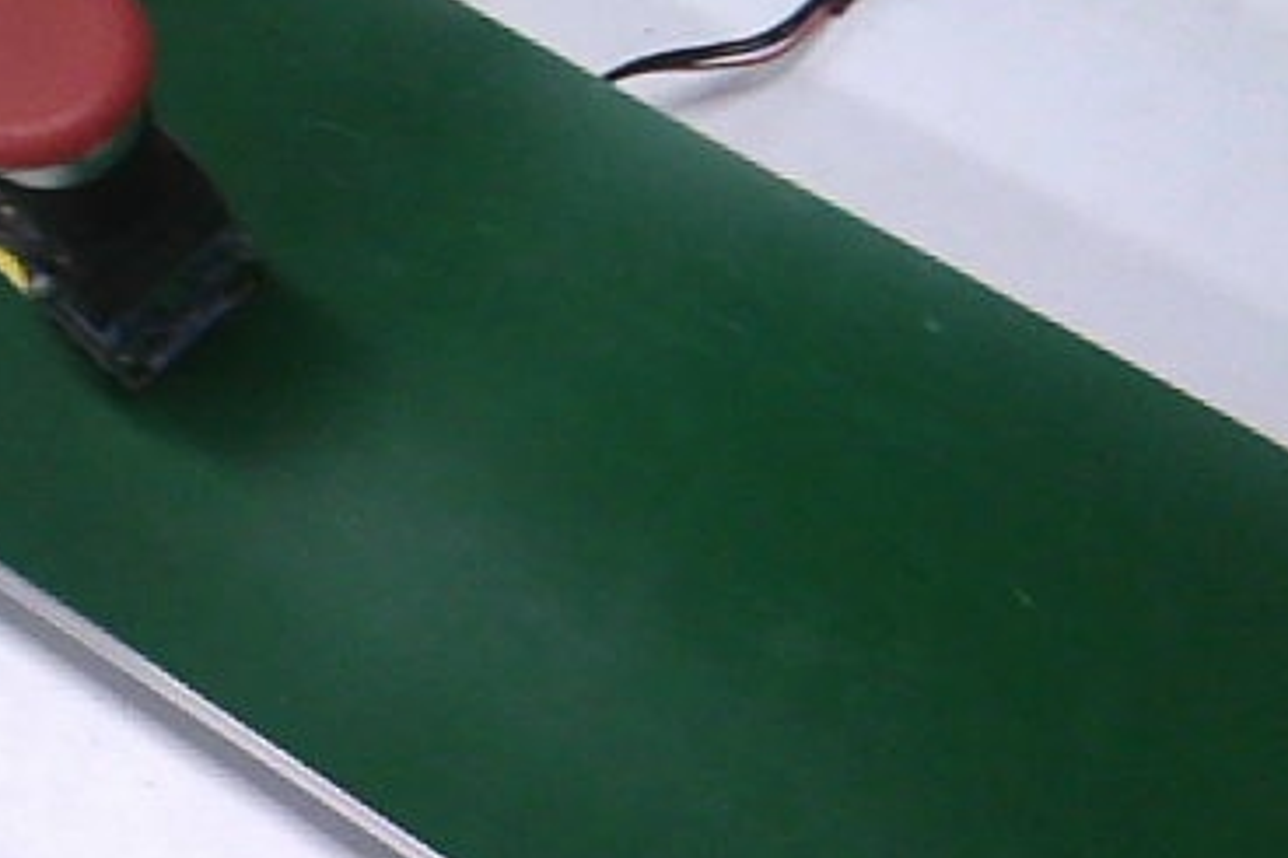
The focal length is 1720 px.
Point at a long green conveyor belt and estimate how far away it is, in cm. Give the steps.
Location: (806, 621)
Edge pixels: (409, 824), (763, 175)
Size in the image = sqrt((763 - 409)**2 + (824 - 175)**2) = 739 px
Real size ~ 14.2 cm
Distance = focal length * real size / size in the image = 1720 * 14.2 / 739 = 33.1 cm
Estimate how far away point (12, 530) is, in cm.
31.5
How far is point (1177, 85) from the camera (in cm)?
42.4
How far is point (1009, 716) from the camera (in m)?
0.297
